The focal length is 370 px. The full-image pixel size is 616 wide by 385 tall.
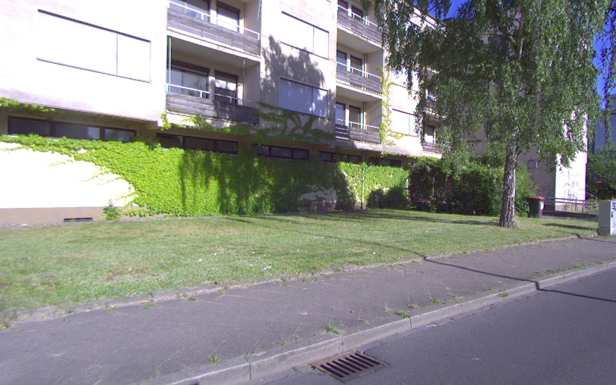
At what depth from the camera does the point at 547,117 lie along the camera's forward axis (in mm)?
10892

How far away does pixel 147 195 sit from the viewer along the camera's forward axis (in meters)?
13.8

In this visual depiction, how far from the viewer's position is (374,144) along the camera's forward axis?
20.9 meters

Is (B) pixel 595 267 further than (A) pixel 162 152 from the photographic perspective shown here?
No

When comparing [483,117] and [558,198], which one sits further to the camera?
[558,198]

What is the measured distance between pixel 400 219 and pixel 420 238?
478 cm

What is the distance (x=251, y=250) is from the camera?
7213mm

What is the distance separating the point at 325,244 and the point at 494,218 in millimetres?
9101

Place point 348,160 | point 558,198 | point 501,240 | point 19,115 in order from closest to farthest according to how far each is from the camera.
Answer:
point 501,240
point 19,115
point 348,160
point 558,198

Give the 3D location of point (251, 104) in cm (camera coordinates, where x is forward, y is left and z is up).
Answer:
(1572, 236, 356)

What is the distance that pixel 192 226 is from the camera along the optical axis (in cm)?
1079

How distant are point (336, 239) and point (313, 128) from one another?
9773 millimetres

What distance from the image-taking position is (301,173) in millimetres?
18722

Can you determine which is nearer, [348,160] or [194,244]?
[194,244]

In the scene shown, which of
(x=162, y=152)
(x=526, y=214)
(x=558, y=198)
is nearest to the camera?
(x=162, y=152)

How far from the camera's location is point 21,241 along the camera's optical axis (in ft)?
26.0

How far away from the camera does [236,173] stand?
53.2 ft

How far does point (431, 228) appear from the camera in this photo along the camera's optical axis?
1100 cm

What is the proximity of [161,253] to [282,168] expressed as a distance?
1149cm

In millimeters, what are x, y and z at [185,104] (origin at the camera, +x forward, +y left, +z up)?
(13411, 4391, 3034)

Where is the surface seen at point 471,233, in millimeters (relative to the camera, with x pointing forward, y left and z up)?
(10149, -4571, -1102)

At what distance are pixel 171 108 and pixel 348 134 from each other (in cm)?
937

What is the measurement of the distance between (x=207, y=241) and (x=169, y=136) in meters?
8.71
